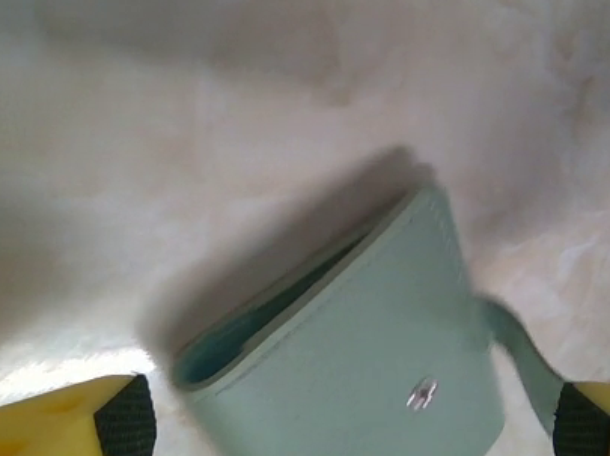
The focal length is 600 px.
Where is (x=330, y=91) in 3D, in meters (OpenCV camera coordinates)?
(0.006, -0.030, 0.128)

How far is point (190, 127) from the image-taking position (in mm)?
112

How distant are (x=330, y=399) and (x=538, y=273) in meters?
0.105

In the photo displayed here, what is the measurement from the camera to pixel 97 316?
11.5cm

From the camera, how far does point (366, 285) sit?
133 millimetres

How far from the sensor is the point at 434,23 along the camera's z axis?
0.138m

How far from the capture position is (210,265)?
0.125 m

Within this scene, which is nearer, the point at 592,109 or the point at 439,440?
the point at 439,440

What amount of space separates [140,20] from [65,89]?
1.7 cm

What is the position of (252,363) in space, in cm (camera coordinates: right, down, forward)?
(-1.0, 2.6, 11.9)

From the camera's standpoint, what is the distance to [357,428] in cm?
14.6

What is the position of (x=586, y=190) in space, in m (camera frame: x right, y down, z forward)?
(0.102, -0.014, 0.206)

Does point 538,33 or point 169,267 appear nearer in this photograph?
point 169,267

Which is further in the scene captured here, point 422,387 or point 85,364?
point 422,387

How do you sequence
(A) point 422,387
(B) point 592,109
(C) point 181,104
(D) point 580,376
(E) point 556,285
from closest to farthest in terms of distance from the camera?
(C) point 181,104 < (A) point 422,387 < (B) point 592,109 < (E) point 556,285 < (D) point 580,376

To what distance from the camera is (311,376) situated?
0.130 m

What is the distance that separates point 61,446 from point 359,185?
8.8 cm

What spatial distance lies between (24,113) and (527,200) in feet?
0.485

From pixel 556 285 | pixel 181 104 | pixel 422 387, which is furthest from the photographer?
pixel 556 285

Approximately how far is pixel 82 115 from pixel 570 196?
0.165 m

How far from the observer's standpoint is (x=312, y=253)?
0.140 meters

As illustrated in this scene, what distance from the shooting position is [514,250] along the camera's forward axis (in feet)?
0.627

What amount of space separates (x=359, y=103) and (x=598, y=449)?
8.5cm
